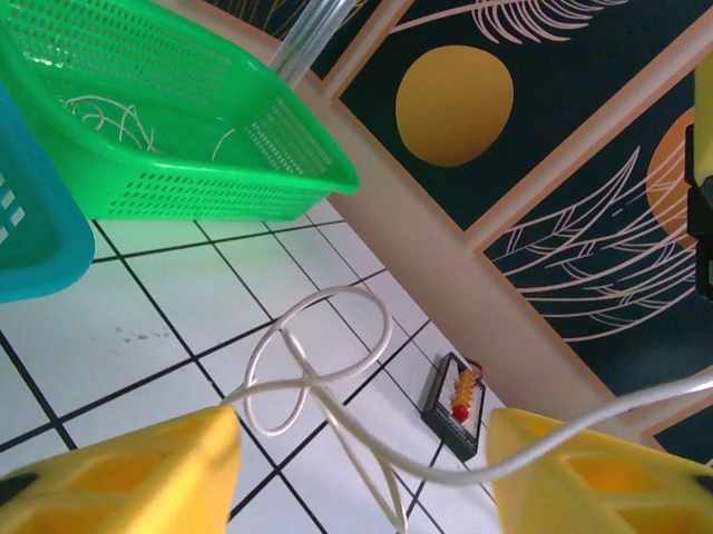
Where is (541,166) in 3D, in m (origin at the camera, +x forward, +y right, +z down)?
(0.625, 0.267, -0.147)

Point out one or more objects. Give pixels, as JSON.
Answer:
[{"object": "white cable", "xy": [347, 292]}]

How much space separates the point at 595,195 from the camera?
23.69 inches

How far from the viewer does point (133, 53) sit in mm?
472

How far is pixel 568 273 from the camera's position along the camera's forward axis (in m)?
0.630

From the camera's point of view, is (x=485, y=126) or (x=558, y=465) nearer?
(x=558, y=465)

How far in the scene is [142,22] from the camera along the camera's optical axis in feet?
1.505

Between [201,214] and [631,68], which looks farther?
[631,68]

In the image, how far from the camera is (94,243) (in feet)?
0.638

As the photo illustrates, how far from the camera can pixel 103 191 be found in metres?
0.312

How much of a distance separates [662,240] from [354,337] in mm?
431

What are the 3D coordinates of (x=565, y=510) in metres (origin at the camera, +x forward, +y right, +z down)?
(0.060, 0.029, 0.033)

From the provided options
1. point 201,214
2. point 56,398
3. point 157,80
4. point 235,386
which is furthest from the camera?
point 157,80

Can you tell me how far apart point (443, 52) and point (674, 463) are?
0.694 metres

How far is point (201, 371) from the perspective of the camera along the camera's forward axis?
0.320 m

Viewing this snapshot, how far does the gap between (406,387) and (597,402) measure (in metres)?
0.340

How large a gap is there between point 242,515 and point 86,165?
0.245 meters

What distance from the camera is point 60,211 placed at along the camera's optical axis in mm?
194
